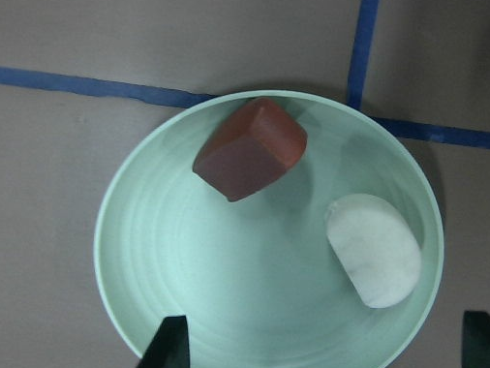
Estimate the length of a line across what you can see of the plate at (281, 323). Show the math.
True size ~ 19.5 cm
Edge pixels: (95, 243), (443, 243)
Size in the image = 443 - 95 = 348 px
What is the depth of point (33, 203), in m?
0.274
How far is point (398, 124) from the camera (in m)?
0.265
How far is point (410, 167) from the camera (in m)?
0.250
